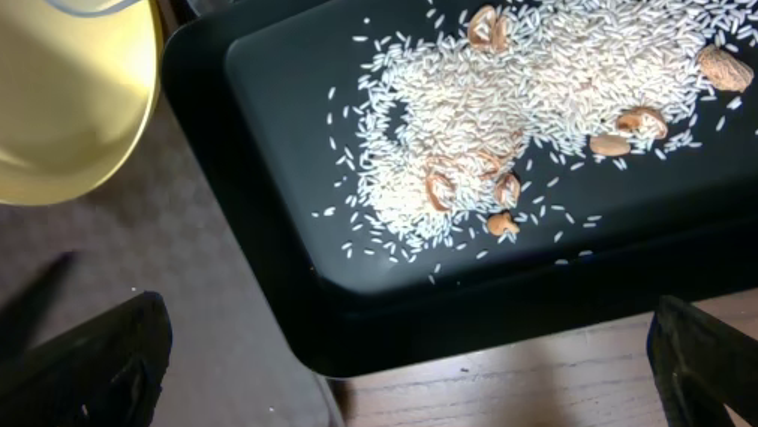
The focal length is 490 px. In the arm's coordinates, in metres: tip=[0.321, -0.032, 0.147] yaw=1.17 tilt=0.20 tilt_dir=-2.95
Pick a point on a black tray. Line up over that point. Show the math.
Black tray: pixel (739, 216)
Spot straight below the gripper: (438, 149)
Offset right in the picture ≈ 0.149 m
Offset up in the picture ≈ -0.030 m
Picture right, in the arm's axes = (cos(yaw), sin(yaw)) = (cos(1.17), sin(1.17)) = (0.390, 0.921)
Picture up, in the arm's axes = (-sin(yaw), cos(yaw)) = (-0.921, 0.390)
Move = offset right × picture right + offset up × picture up = 0.149 × (0.390, 0.921) + (-0.030) × (-0.921, 0.390) = (0.086, 0.126) m
Target = tip + move = (0.321, -0.032) + (0.086, 0.126) = (0.407, 0.094) m
Length of the move = √(0.086² + 0.126²) = 0.153 m
Lined up already (within 0.02 m)? 0.153 ≥ 0.02, so no
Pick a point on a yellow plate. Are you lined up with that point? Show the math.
Yellow plate: pixel (42, 77)
Spot straight below the gripper: (438, 149)
Offset right in the picture ≈ -0.216 m
Offset up in the picture ≈ 0.032 m
Picture right, in the arm's axes = (cos(yaw), sin(yaw)) = (cos(1.17), sin(1.17)) = (0.390, 0.921)
Picture up, in the arm's axes = (-sin(yaw), cos(yaw)) = (-0.921, 0.390)
Move = offset right × picture right + offset up × picture up = -0.216 × (0.390, 0.921) + 0.032 × (-0.921, 0.390) = (-0.114, -0.186) m
Target = tip + move = (0.321, -0.032) + (-0.114, -0.186) = (0.207, -0.218) m
Length of the move = √((-0.114)² + (-0.186)²) = 0.218 m
Lined up (within 0.02 m)? 0.218 ≥ 0.02, so no
